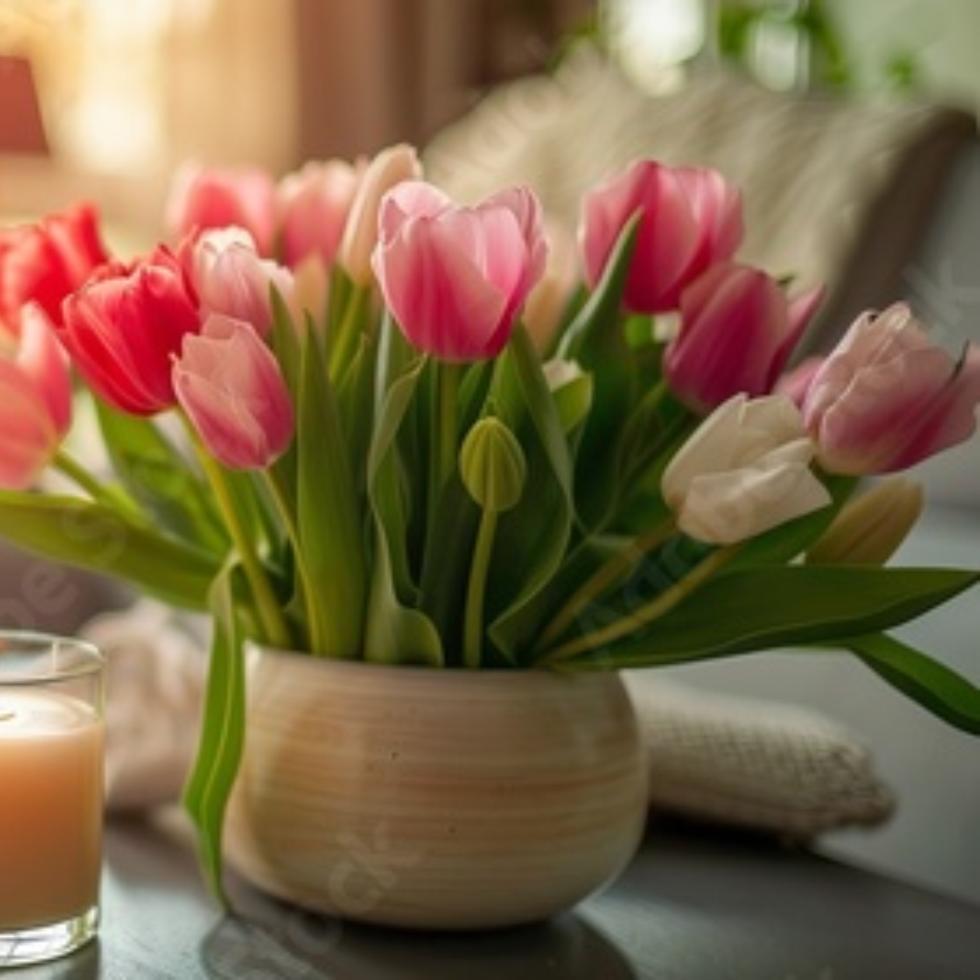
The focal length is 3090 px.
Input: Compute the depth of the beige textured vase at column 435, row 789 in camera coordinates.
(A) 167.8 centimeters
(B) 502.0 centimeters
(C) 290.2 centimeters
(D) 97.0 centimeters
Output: (D) 97.0 centimeters
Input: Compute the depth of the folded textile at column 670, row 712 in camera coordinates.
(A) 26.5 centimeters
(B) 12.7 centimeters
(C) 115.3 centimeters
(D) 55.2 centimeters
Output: (C) 115.3 centimeters
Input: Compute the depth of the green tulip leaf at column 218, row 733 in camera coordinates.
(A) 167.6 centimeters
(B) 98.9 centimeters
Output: (B) 98.9 centimeters
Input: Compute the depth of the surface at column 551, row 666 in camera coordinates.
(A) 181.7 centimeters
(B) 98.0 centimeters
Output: (B) 98.0 centimeters
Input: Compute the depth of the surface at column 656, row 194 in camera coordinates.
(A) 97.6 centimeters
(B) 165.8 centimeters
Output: (A) 97.6 centimeters
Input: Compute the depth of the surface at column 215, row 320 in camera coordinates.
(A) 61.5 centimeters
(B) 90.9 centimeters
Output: (B) 90.9 centimeters
